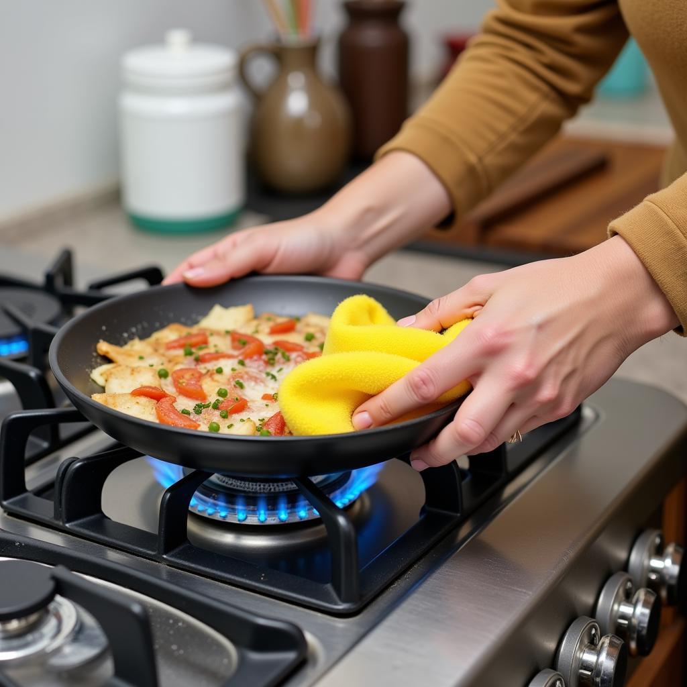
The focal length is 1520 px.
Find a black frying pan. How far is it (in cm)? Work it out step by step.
Pixel: (228, 447)
Edge pixels: (52, 347), (451, 416)
Span in pixels = sqrt((451 - 52)**2 + (416 - 347)**2) = 405 px
Actual span ~ 26.6 cm
Distance = focal length * actual span / span in pixels = 1520 * 26.6 / 405 = 99.8 cm
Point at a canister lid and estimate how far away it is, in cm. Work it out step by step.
Pixel: (179, 64)
Edge pixels: (121, 66), (235, 64)
Span in pixels = sqrt((235 - 121)**2 + (66 - 64)**2) = 114 px
Actual span ~ 12.0 cm
Distance = focal length * actual span / span in pixels = 1520 * 12.0 / 114 = 160.0 cm
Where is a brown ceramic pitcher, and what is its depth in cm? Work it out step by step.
Pixel: (296, 121)
Edge pixels: (283, 43), (308, 192)
Span in pixels = sqrt((308 - 283)**2 + (192 - 43)**2) = 151 px
Actual span ~ 17.2 cm
Distance = focal length * actual span / span in pixels = 1520 * 17.2 / 151 = 173.1 cm
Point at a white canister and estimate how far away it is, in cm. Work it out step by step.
Pixel: (181, 135)
Edge pixels: (177, 29), (185, 230)
Span in pixels = sqrt((185 - 177)**2 + (230 - 29)**2) = 201 px
Actual span ~ 21.5 cm
Distance = focal length * actual span / span in pixels = 1520 * 21.5 / 201 = 162.6 cm
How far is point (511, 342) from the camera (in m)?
0.97
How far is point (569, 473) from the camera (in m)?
1.11
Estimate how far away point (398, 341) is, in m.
1.01
